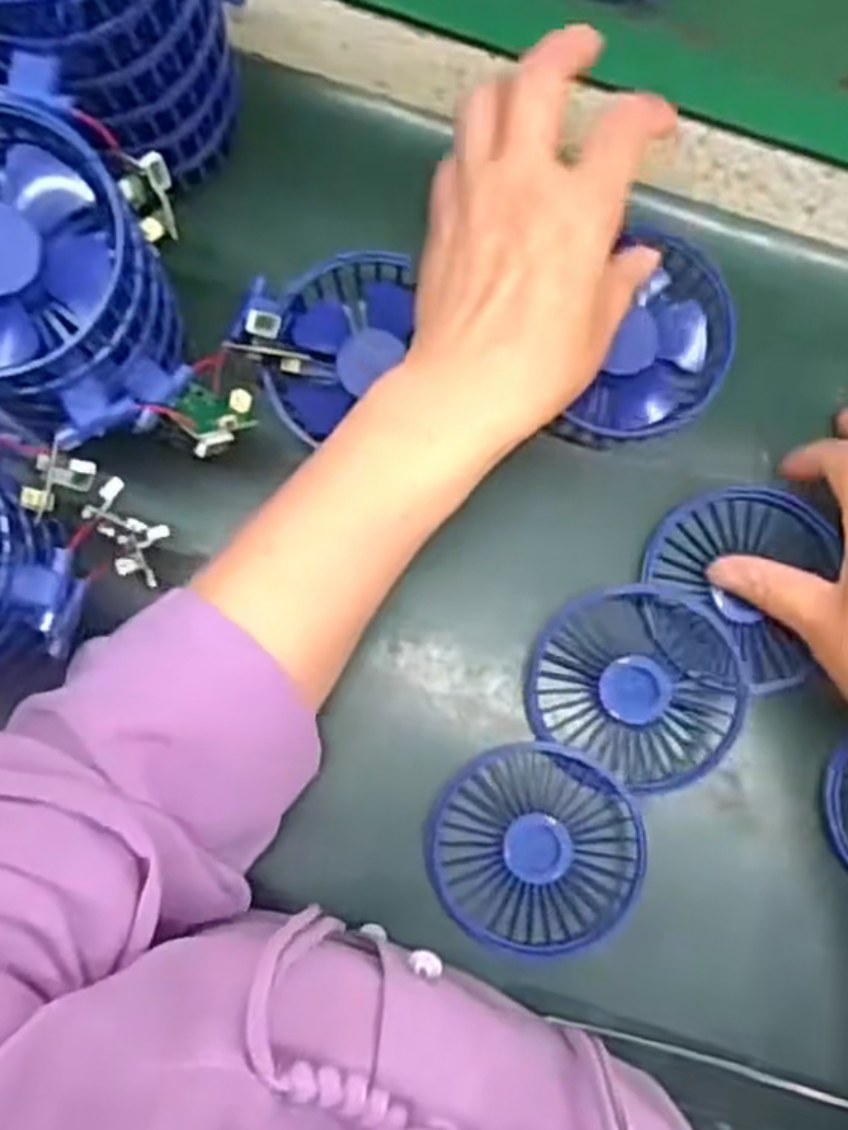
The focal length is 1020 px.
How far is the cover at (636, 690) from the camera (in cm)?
44.4
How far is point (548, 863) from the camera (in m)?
0.426
